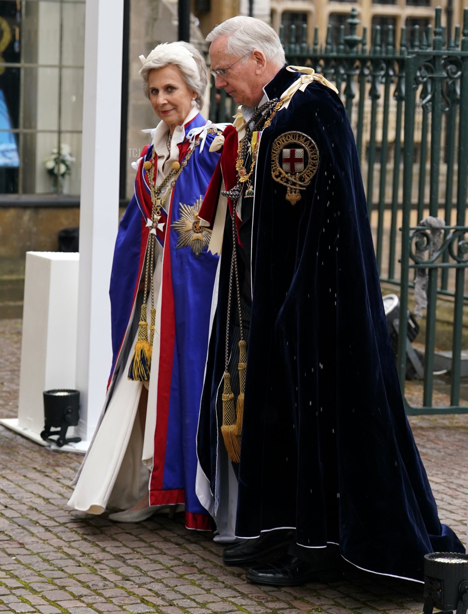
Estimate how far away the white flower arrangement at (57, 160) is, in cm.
1064.1
